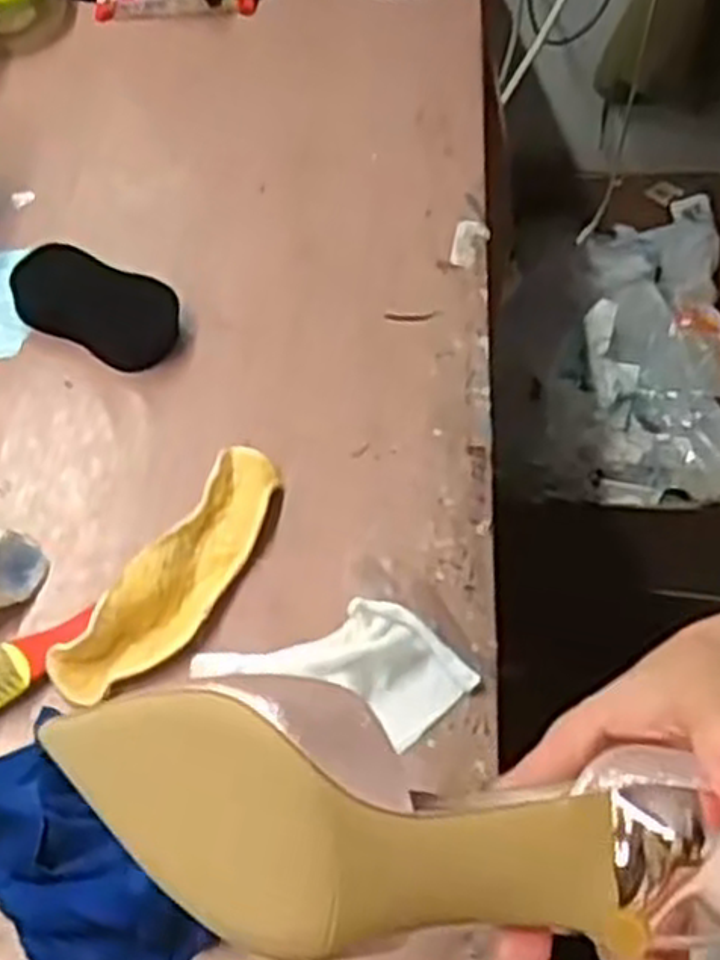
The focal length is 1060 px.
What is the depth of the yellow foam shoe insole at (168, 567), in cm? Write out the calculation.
Opposite edges: (275, 467), (69, 704)
True span ≈ 19.2 cm
Apparent span = √((275 − 69)² + (704 − 467)²) = 314 px
Depth = focal length × true span ÷ apparent span = 1060 × 19.2 ÷ 314 = 64.8 cm
